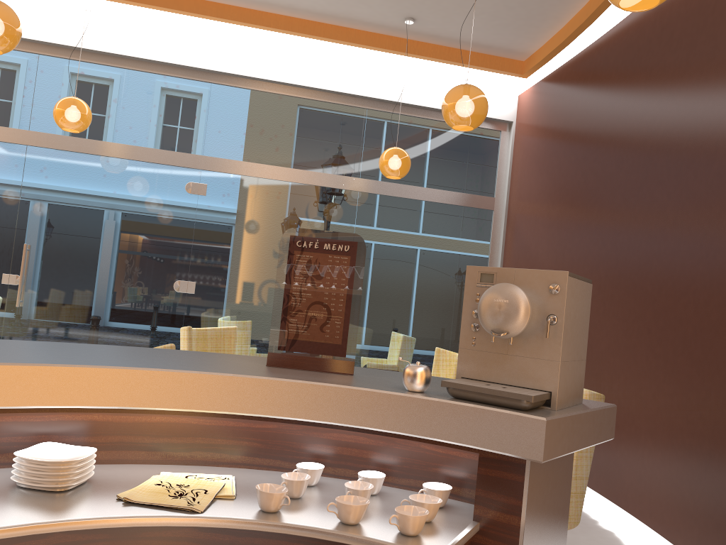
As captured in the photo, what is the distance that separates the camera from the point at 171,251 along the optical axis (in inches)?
248

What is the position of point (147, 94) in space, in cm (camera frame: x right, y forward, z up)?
(-216, 630, 179)

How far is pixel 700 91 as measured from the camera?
390 centimetres

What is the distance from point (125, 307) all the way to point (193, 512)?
5.22 metres

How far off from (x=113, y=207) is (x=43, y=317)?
1.24 m

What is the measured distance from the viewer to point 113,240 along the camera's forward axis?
6193 mm

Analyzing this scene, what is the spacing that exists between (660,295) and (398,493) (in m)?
3.10

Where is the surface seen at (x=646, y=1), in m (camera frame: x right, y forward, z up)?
(1.08, 2.40, 1.03)

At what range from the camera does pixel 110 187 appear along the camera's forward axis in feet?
20.3

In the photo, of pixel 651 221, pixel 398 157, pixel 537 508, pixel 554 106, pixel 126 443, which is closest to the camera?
pixel 537 508

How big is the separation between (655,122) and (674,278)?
1185 millimetres

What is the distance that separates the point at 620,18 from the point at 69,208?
17.3 ft

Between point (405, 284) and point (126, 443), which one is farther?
point (405, 284)

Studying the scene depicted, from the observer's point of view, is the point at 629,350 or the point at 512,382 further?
the point at 629,350

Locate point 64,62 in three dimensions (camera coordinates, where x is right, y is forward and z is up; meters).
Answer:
(-2.92, 6.15, 2.05)

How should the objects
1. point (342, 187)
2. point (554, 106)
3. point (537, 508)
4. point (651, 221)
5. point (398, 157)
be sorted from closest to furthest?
point (537, 508)
point (651, 221)
point (398, 157)
point (554, 106)
point (342, 187)

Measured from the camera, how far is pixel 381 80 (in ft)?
22.0

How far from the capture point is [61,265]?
20.0ft

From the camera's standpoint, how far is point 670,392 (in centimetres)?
388

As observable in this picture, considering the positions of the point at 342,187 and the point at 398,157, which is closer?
the point at 398,157

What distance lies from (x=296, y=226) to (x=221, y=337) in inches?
68.9

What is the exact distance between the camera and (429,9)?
18.5ft

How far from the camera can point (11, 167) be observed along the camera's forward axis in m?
6.03
